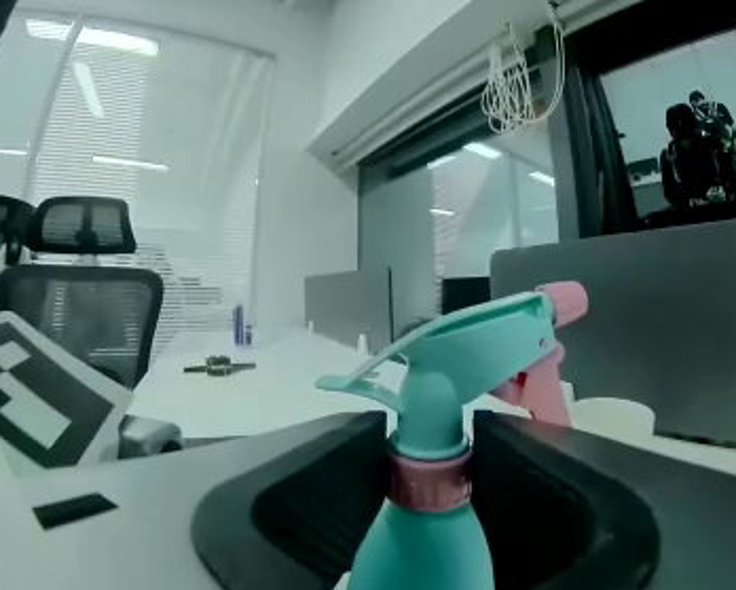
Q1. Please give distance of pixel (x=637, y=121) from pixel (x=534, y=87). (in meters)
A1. Roughly 0.368 m in a straight line.

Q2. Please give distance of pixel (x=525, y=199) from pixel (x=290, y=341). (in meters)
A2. Roughly 1.068 m in a straight line.

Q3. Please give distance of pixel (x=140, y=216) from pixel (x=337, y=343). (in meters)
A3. Roughly 1.219 m in a straight line.

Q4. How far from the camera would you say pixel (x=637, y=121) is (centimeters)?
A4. I'd say 70.4 cm.

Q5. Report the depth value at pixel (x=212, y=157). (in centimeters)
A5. Depth: 158.8 cm.

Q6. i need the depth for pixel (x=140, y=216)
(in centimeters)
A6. Approximately 147.0 cm.

